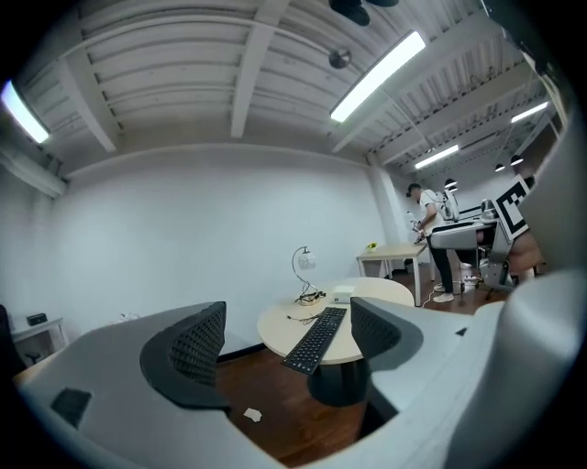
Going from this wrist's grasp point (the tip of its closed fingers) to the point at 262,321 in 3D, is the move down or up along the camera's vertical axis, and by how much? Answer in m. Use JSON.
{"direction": "down", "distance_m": 0.520}

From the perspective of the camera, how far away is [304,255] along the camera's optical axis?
950mm

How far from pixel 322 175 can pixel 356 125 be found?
40.50 inches

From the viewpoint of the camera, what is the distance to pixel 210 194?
1.44 metres

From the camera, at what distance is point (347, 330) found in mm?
527

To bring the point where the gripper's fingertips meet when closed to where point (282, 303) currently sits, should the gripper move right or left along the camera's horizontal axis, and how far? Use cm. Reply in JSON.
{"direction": "left", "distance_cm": 10.5}

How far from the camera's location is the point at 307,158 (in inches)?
85.18

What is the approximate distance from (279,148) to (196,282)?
80.87 inches

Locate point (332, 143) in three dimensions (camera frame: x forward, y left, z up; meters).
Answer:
(2.305, -0.723, 1.691)

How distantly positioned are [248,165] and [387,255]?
2.37 meters

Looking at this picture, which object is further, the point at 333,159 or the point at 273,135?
the point at 333,159

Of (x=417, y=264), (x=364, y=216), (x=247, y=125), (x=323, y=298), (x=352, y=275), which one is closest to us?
(x=323, y=298)

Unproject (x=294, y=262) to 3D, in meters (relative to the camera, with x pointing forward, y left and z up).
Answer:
(1.807, -0.009, -0.398)

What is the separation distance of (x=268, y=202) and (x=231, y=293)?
3.894 feet

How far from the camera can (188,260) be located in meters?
1.25

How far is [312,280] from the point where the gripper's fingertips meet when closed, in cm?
189.9

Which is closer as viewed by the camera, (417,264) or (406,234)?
(417,264)

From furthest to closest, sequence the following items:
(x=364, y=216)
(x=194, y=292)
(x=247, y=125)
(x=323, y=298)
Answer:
(x=364, y=216) → (x=247, y=125) → (x=194, y=292) → (x=323, y=298)

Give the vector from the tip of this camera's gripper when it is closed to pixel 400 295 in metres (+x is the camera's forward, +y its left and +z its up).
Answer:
(0.564, -0.633, -0.328)

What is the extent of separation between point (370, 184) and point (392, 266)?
2014 millimetres

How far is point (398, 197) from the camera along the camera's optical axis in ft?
11.22

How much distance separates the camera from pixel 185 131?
1254 millimetres

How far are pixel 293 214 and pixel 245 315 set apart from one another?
4.655 feet

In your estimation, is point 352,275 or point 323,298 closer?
point 323,298

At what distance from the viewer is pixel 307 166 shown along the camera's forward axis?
2.14 meters

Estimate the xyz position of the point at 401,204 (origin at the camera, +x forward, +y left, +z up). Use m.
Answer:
(3.418, -3.125, 0.814)

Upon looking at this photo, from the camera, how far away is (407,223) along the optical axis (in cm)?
314.1
